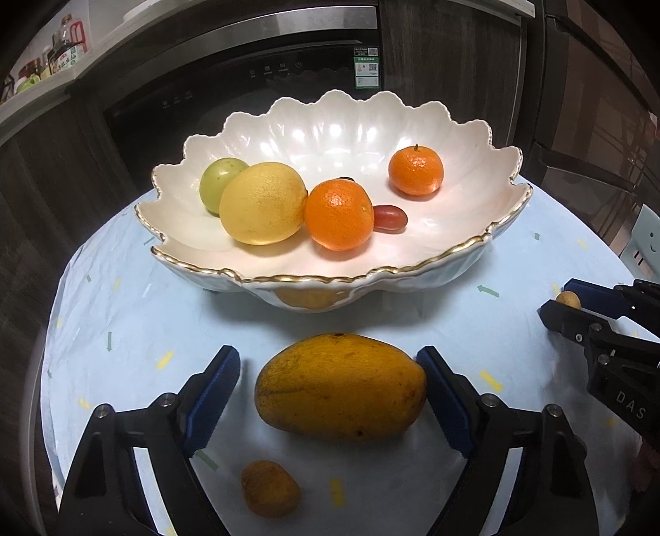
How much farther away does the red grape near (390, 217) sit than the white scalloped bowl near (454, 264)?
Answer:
approx. 79 mm
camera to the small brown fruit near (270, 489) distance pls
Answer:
approx. 73 mm
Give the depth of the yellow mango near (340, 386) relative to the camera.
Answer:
approx. 88 mm
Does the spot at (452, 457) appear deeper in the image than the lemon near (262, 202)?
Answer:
nope
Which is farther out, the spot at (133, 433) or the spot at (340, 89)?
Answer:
the spot at (340, 89)
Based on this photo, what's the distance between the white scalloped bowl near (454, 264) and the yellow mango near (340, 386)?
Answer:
approx. 61 mm
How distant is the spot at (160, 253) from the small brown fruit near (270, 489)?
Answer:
approx. 106 mm
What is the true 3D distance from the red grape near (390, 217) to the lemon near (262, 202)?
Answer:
approx. 84 mm
